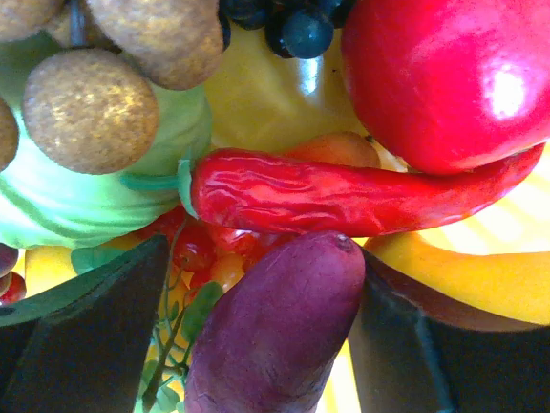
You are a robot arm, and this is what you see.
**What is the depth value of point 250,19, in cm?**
14.2 cm

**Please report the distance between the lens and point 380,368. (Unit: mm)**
96 mm

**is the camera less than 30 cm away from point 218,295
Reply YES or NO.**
YES

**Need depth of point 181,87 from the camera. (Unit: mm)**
86 mm

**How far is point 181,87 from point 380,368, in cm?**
8.5 cm

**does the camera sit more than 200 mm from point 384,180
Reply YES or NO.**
NO

